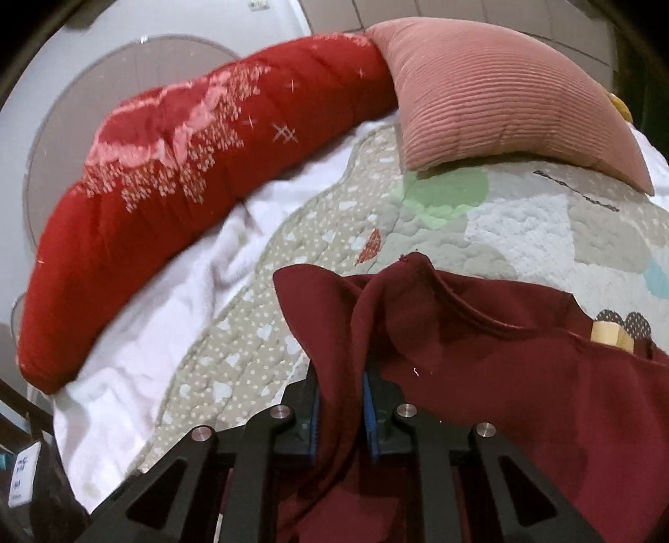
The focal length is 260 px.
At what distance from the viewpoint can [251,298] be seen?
0.20 metres

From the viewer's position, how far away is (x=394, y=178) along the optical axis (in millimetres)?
235

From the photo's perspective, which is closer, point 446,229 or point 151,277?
point 446,229

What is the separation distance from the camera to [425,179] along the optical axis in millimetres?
217

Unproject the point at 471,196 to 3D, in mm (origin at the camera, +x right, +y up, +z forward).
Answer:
(120, 88, 194)

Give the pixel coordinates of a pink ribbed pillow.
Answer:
(493,95)

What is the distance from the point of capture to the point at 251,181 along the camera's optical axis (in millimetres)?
280

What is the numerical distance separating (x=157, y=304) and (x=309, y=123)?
11.78 inches

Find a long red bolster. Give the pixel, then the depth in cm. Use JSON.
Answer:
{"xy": [175, 175], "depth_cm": 22.1}

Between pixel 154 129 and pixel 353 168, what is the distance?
26.9cm

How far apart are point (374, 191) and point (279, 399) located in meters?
0.20

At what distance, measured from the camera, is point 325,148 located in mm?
335

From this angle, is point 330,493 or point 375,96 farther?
point 375,96

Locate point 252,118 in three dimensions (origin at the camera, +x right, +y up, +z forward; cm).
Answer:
(-10.1, 21.5, 24.7)

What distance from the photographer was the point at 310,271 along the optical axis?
0.424ft

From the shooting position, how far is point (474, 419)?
0.359 feet

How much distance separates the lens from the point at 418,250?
0.19 m

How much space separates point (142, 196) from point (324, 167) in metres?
0.22

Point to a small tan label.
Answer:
[606,334]

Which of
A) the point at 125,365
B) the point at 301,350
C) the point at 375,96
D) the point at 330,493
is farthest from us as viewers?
the point at 375,96
